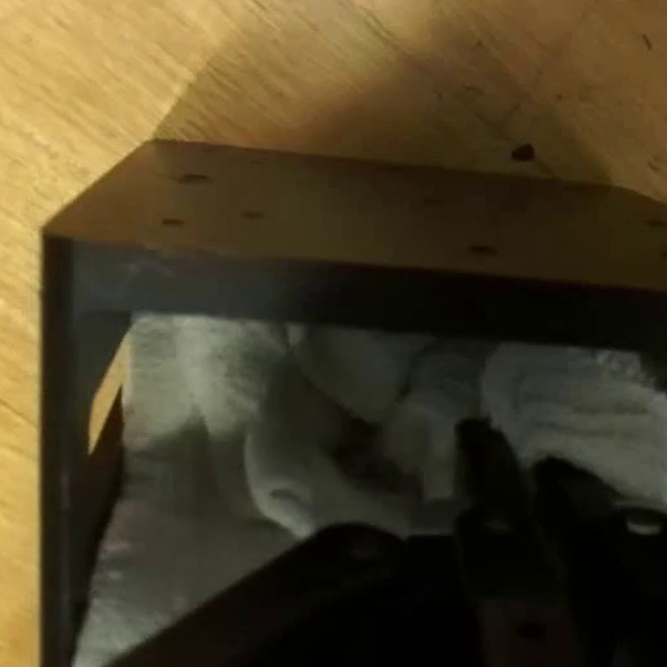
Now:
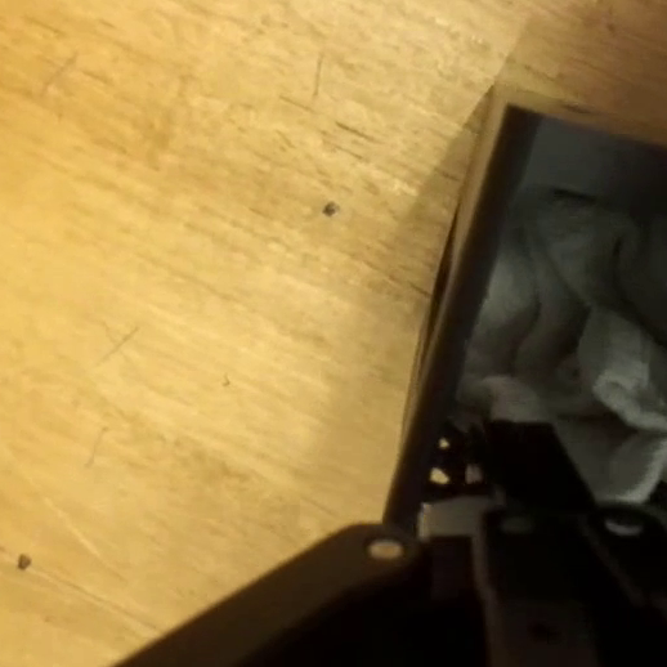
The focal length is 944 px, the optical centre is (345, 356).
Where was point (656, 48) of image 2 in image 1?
hidden
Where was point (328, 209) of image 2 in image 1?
out of view
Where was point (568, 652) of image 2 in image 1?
on the gripper
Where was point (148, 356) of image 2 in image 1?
out of view
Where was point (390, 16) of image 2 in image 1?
out of view
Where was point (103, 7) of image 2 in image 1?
out of view
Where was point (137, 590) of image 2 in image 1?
out of view
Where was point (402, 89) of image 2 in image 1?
out of view
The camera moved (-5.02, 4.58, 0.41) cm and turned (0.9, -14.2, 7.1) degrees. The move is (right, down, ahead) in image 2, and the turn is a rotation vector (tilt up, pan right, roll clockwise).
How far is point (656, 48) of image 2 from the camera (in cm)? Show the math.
In image 1: hidden, so can't triangulate
Estimated depth ≈ 25.9 cm
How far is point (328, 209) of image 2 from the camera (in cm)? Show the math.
In image 1: out of view, so can't triangulate
Estimated depth ≈ 28.4 cm
